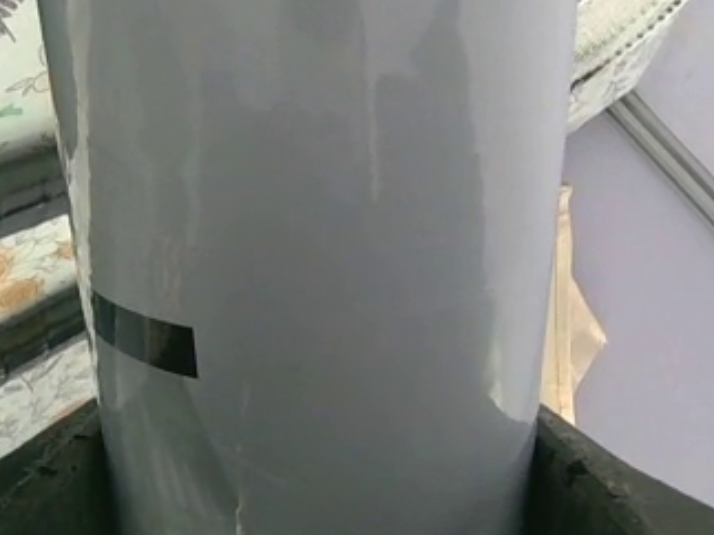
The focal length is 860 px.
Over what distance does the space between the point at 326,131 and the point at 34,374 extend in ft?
1.588

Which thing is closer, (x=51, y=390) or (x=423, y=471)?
(x=423, y=471)

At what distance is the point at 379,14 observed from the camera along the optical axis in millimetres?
76

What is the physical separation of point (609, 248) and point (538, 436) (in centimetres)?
87.8

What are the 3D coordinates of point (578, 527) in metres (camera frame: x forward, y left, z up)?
(0.097, -0.025, -0.029)

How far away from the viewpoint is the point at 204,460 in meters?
0.096

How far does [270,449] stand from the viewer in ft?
0.306

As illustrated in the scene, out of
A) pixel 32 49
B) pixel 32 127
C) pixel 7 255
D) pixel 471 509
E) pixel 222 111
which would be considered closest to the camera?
pixel 222 111

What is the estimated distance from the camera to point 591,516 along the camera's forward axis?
93 millimetres

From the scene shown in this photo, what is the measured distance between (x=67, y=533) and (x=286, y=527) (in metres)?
0.026

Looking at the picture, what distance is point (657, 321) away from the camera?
0.932 meters

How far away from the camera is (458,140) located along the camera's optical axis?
0.084m

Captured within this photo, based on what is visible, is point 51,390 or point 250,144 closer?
point 250,144

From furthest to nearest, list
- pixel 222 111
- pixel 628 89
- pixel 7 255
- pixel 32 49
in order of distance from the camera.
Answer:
pixel 628 89
pixel 7 255
pixel 32 49
pixel 222 111

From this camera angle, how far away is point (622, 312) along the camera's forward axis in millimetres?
936

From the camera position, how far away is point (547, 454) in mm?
112

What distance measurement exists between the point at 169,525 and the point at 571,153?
0.942m

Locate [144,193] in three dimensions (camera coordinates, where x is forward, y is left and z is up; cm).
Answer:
(8.5, 2.1, 0.7)

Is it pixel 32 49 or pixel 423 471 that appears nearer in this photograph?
pixel 423 471

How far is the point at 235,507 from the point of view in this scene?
0.319ft

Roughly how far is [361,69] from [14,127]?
27.1 centimetres

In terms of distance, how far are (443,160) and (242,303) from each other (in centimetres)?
2.4

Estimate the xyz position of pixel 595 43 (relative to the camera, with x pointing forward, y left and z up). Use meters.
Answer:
(0.703, -0.191, 0.180)
